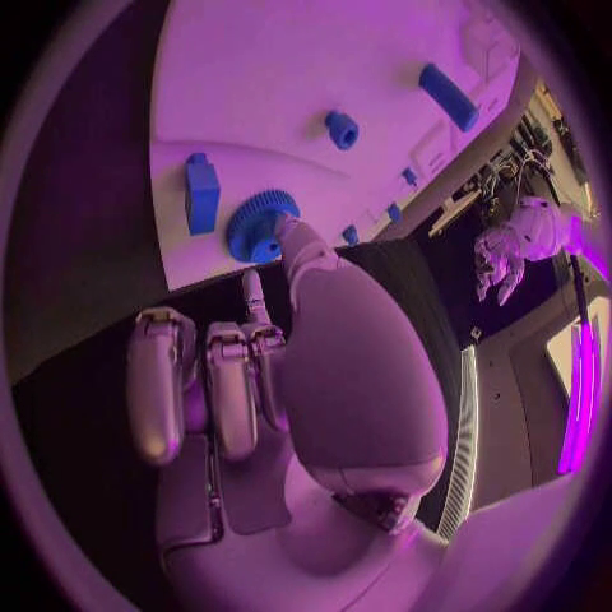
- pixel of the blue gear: (260, 226)
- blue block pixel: (203, 191)
